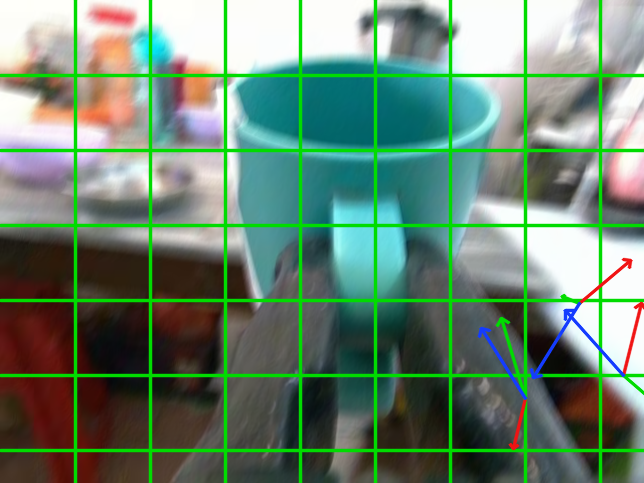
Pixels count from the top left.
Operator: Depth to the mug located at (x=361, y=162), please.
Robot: 3.3 inches.
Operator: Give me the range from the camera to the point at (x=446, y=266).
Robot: 3.0 inches.
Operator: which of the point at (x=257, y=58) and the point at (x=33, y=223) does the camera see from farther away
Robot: The point at (x=257, y=58).
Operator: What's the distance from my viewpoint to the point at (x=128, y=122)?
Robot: 28.7 inches.
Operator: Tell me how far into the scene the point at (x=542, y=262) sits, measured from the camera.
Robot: 20.3 inches.
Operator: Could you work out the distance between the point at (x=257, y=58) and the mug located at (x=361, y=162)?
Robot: 42.5 inches.
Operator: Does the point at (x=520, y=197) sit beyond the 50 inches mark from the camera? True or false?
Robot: False.
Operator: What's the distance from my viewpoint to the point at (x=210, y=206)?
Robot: 21.1 inches.
